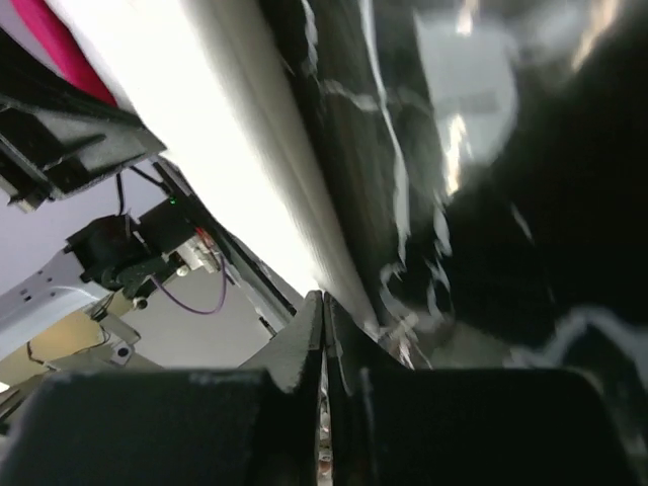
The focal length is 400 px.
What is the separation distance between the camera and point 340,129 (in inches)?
2.98

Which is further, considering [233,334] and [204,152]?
[233,334]

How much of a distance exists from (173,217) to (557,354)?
525 millimetres

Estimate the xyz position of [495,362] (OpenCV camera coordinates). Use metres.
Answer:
(0.036, 0.025, 0.084)

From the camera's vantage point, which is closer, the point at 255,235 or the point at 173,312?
the point at 255,235

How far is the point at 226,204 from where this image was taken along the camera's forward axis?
7.75 inches

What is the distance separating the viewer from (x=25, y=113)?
9.49 inches

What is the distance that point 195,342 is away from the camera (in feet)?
7.351

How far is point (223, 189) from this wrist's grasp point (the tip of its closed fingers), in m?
0.074

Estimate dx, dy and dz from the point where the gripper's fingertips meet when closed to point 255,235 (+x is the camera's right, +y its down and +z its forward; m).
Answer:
(-0.032, -0.025, 0.035)

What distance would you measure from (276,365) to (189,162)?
169 mm

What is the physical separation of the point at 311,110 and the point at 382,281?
52 mm

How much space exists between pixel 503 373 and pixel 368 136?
0.047 m

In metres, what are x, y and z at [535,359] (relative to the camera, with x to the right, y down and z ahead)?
(0.037, 0.020, 0.070)

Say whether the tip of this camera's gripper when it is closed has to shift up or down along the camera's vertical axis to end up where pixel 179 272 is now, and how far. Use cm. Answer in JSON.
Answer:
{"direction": "down", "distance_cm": 7.9}

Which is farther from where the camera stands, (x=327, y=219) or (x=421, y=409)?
(x=327, y=219)

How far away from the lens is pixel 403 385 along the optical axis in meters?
0.033

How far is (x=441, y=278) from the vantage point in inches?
3.15

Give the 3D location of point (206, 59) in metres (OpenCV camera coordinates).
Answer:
(-0.026, -0.040, 0.084)

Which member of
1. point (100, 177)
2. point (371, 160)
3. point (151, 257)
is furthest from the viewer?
point (151, 257)

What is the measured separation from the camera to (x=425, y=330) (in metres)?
0.107

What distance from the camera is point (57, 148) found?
253 millimetres

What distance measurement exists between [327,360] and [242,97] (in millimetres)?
61

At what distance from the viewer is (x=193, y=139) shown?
172mm

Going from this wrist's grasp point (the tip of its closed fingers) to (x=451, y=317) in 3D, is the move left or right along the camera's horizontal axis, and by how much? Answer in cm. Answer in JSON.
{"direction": "right", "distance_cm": 2.9}

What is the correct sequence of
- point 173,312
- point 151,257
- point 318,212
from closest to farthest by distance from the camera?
point 318,212 < point 151,257 < point 173,312

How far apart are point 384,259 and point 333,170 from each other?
26 millimetres
